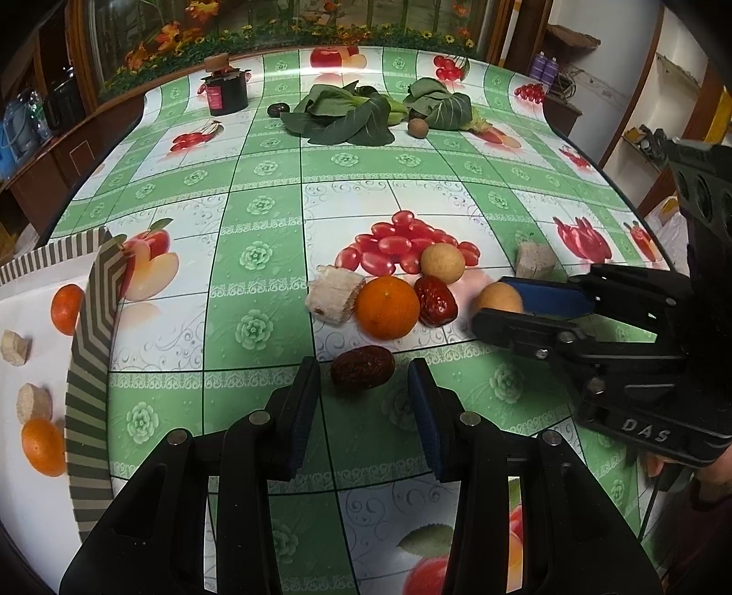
1. Suppose scene points in front of the lens get negative z values. Which object's z is the maximum of the two, the tan round fruit at 440,261 or the small brown fruit at 417,129?
the tan round fruit
2. Which of the small brown fruit at 417,129 or the tan round fruit at 440,261 sits with a smaller gap to the image's upper border?
the small brown fruit
